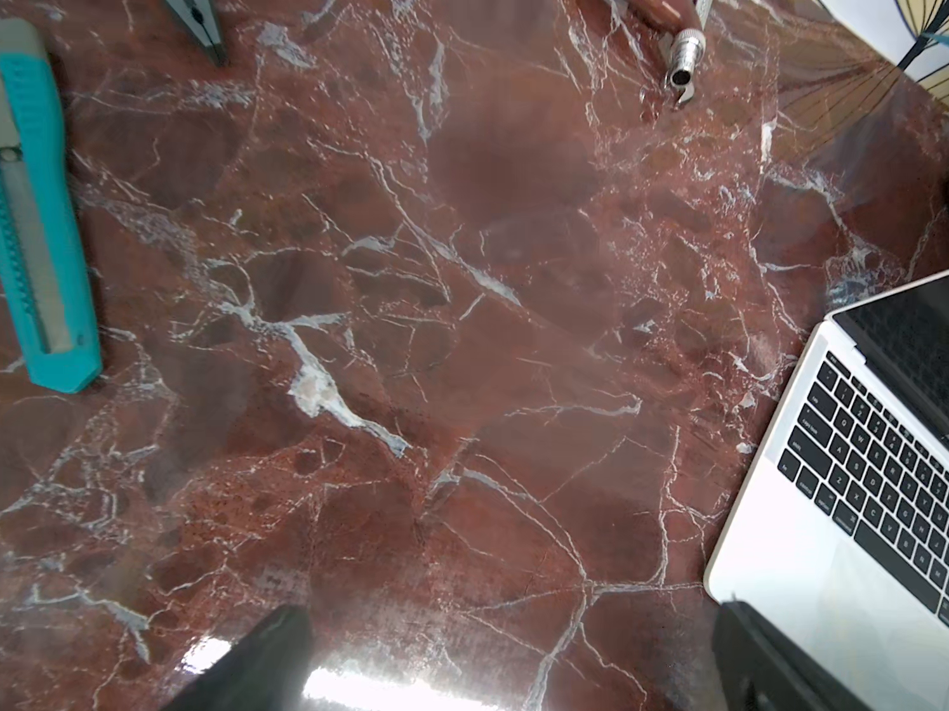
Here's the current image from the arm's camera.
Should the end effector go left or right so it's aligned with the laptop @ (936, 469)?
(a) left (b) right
(b)
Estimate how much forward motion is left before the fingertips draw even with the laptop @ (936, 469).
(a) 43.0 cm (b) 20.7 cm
(b)
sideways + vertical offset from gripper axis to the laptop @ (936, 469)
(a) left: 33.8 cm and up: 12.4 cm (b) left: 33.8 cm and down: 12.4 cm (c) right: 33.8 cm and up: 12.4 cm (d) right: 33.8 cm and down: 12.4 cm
(d)
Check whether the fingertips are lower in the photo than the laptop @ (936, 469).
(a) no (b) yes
(b)
